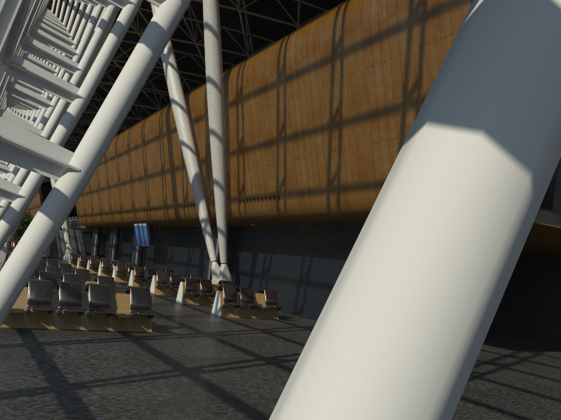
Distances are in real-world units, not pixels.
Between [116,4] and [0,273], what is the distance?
153 inches

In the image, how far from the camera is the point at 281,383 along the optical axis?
7.53 m

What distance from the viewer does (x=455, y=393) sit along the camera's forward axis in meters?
0.44

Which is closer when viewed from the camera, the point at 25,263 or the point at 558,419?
the point at 25,263

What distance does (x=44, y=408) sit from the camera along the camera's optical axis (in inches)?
205

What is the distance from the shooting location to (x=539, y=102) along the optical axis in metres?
0.49

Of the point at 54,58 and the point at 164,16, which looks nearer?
the point at 164,16

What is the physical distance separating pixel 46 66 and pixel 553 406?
575 inches

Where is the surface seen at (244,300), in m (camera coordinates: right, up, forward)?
(-1.03, -2.59, 15.72)

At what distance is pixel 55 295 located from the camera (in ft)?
33.8

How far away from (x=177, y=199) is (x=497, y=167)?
2483 centimetres

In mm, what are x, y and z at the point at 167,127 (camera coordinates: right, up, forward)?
(-5006, 3627, 24868)

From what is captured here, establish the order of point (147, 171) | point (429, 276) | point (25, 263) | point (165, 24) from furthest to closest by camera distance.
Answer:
point (147, 171), point (165, 24), point (25, 263), point (429, 276)

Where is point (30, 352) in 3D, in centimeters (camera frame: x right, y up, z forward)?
(-360, -205, 777)

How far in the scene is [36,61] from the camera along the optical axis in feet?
50.7

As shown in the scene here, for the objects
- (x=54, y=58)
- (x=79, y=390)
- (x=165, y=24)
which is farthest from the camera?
(x=54, y=58)

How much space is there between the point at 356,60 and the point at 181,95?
10.3 m

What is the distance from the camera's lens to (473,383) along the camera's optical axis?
9.14 metres

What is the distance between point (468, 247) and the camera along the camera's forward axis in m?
0.44

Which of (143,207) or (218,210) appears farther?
(143,207)

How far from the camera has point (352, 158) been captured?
1394 cm

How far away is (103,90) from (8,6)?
59.7 meters

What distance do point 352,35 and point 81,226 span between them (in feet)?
128
